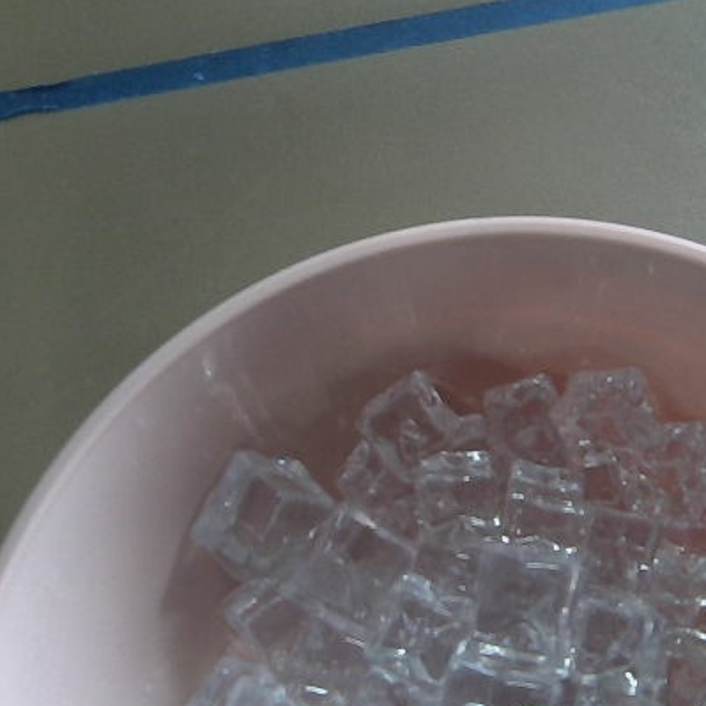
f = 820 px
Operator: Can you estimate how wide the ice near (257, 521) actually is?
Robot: around 2.7 cm
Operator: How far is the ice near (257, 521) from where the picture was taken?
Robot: around 20.1 cm
